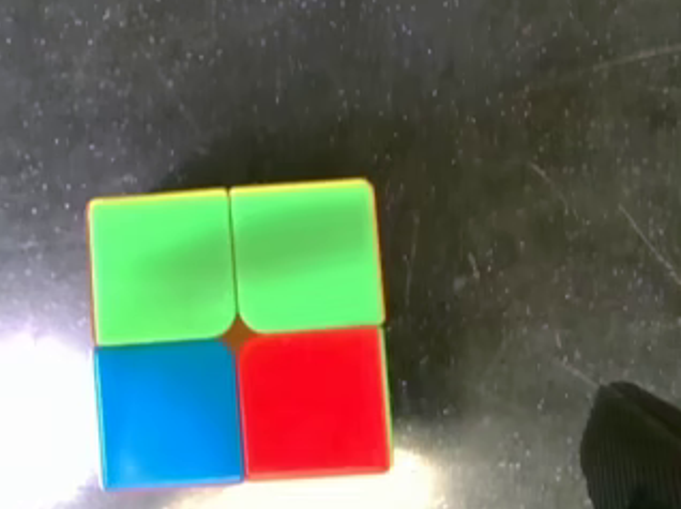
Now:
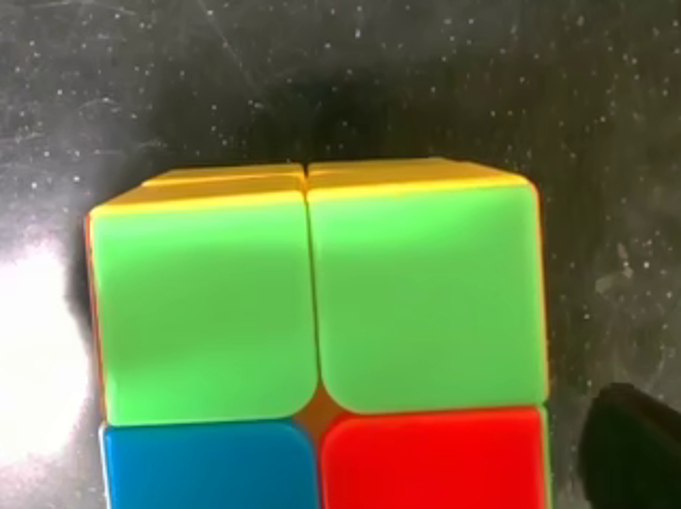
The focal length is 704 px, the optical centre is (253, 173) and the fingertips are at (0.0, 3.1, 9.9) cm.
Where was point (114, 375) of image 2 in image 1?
[102, 312]
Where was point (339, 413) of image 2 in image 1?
[250, 333]
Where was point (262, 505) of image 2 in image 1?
[199, 399]
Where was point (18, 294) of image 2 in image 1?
[18, 296]
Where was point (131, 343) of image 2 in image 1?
[115, 287]
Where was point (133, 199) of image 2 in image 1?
[117, 197]
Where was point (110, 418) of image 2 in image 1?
[99, 340]
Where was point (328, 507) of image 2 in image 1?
[243, 399]
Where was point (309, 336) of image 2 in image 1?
[230, 283]
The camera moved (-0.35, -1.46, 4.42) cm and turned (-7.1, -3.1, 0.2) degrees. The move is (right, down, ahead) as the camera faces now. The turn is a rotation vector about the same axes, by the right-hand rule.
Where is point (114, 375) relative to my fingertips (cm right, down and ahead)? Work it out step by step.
Match in image 1: (102, 312)
Lens distortion: small
With the camera's turn undone = (102, 312) rotated by (7.1, 3.1, -0.2) degrees = (144, 223)
Parallax in y = 223 - 375 = -152 px
Pixels from centre = 223 - 173 = 50 px
Depth = (focal length * move down - pixels from centre * move ahead) / parallax = (704 * (-1.46) - 50 * 4.42) / (-152) = (-1027.84 - 221) / (-152) = -1248.84 / (-152) = 8.2 cm
Right of the camera = (x - centre x) * depth / focal length = (114 - 253) * 8.2 / 704 = -1.6 cm
Down from the camera = (y - centre y) * depth / focal length = (375 - 173) * 8.2 / 704 = 2.4 cm
Offset = (right, down, depth) - fingertips = (-1.6, 2.4, 8.2) - (0.0, 3.1, 9.9) = (-1.6, -0.7, -1.7) cm
Between the fingers? maybe
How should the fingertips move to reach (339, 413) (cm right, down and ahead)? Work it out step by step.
Match in image 1: (250, 333)
Lens distortion: small
With the camera's turn undone = (250, 333) rotated by (7.1, 3.1, -0.2) degrees = (288, 243)
Parallax in y = 243 - 413 = -170 px
Pixels from centre = 243 - 173 = 70 px
Depth = (focal length * move down - pixels from centre * move ahead) / parallax = (704 * (-1.46) - 70 * 4.42) / (-170) = (-1027.84 - 309.4) / (-170) = -1337.24 / (-170) = 7.9 cm
Right of the camera = (x - centre x) * depth / focal length = (339 - 253) * 7.9 / 704 = 1.0 cm
Down from the camera = (y - centre y) * depth / focal length = (413 - 173) * 7.9 / 704 = 2.7 cm
Offset = (right, down, depth) - fingertips = (1.0, 2.7, 7.9) - (0.0, 3.1, 9.9) = (1.0, -0.4, -2.0) cm
Between the fingers? maybe
